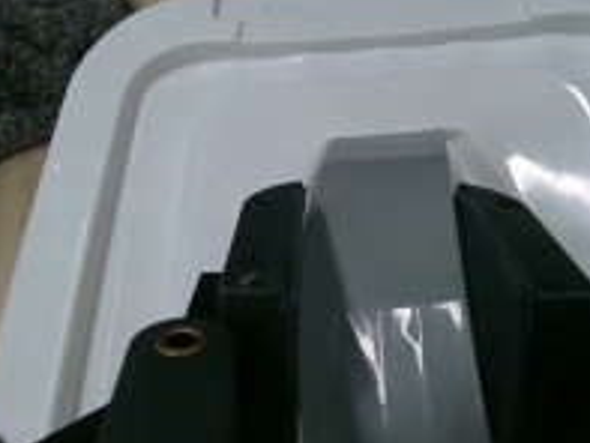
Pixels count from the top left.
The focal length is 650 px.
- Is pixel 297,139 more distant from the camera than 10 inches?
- No
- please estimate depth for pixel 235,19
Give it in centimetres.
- About 17.5 centimetres from the camera.
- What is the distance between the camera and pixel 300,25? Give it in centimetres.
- 17.2 centimetres from the camera.
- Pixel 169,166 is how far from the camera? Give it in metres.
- The camera is 0.150 metres from pixel 169,166.
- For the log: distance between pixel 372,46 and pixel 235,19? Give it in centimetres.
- It comes to 3.8 centimetres.
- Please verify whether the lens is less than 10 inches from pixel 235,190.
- Yes
